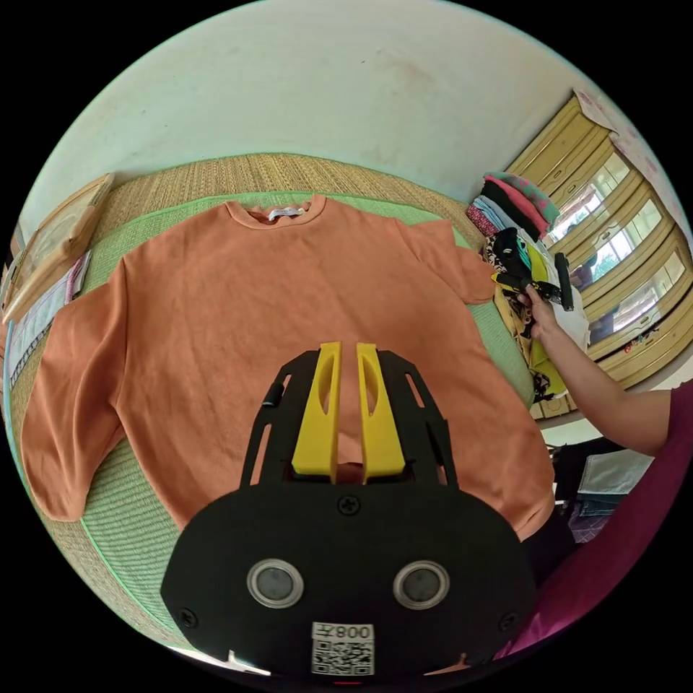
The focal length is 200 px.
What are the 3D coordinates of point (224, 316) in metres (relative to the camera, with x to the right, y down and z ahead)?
(-0.153, -0.045, 0.221)

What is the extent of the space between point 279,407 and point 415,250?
1.485 feet

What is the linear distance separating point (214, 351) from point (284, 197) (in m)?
0.37

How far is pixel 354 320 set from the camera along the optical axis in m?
0.29

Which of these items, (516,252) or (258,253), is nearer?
(258,253)

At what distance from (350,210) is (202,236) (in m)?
0.31

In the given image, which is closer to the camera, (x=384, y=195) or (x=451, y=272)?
(x=451, y=272)

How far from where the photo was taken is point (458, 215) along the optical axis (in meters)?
0.80

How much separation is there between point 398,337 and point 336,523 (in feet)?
0.92

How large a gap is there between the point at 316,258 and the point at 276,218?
128mm

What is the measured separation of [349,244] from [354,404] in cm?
28.7

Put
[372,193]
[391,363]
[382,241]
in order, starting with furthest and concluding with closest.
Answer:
[372,193] → [382,241] → [391,363]

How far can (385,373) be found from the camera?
0.326ft

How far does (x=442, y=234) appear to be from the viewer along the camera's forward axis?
451 mm

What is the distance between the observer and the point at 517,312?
1.594 ft

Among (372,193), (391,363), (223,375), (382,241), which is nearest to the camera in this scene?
(391,363)

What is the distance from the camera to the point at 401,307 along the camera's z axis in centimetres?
33.0

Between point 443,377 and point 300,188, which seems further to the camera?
point 300,188

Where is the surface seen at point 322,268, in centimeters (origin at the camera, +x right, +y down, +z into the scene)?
(-4.1, -13.3, 30.1)

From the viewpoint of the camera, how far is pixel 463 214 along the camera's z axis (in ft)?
2.79

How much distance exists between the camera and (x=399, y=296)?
13.39 inches

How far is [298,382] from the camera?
0.307 feet

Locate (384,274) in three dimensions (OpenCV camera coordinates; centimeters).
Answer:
(6.5, -14.3, 35.1)
